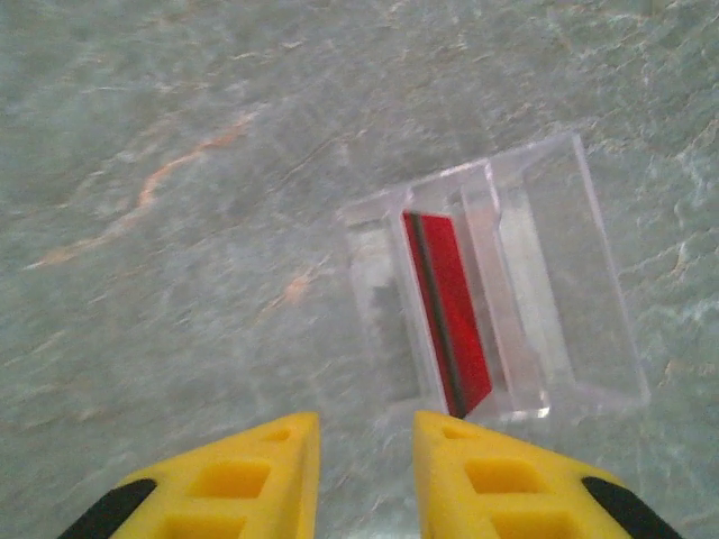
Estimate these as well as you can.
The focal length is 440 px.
The distance between the lens and the red credit card at x=449, y=309 is 0.196 meters.
The distance between the lens and pixel x=338, y=463 is 0.239 meters.
The distance between the lens and pixel x=556, y=489 is 0.061 meters.
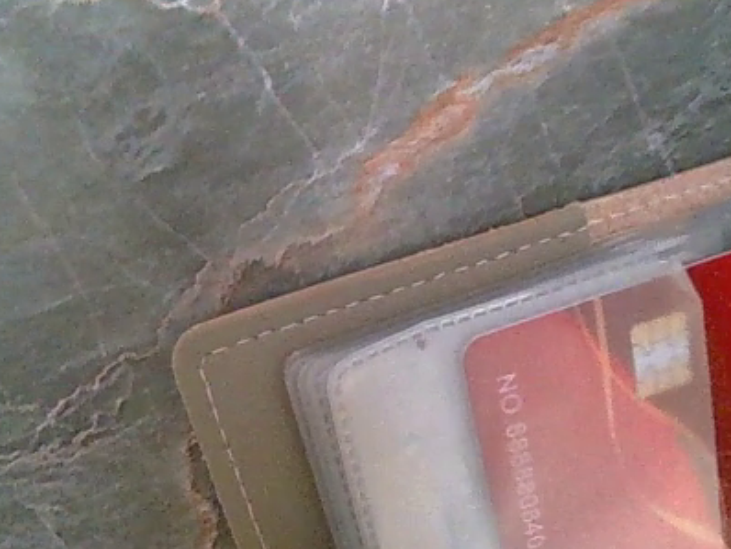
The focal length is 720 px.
The distance between the lens and pixel x=24, y=480 is 0.092 meters.
The distance between the lens and pixel x=570, y=245 is 0.103 meters.
The distance between the lens and pixel x=351, y=415 is 0.088 meters.
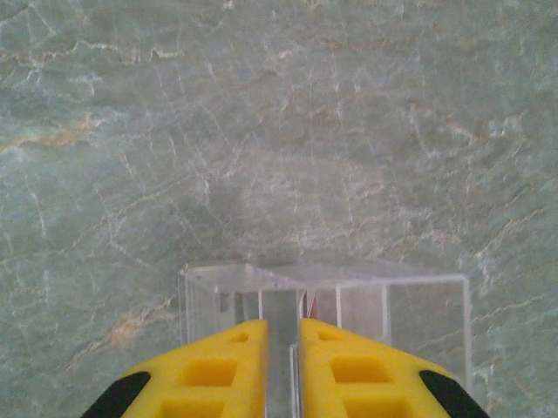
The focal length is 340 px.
The distance between the lens and pixel x=508, y=395 is 0.214 meters.
The distance between the lens and pixel x=47, y=397 is 0.163 meters.
The distance between the lens and pixel x=372, y=291 is 0.196 meters.
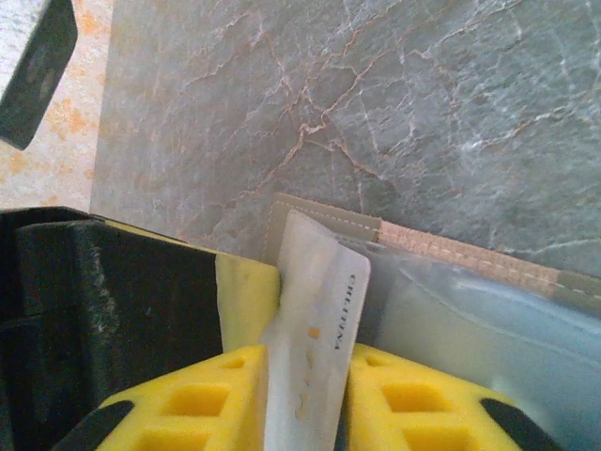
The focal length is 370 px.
The distance between the lens and pixel x=377, y=231 is 0.107 meters.
The distance between the lens and the pale card at x=317, y=301 is 0.099 meters.
The distance between the lens and pixel x=72, y=157 is 0.537 meters.
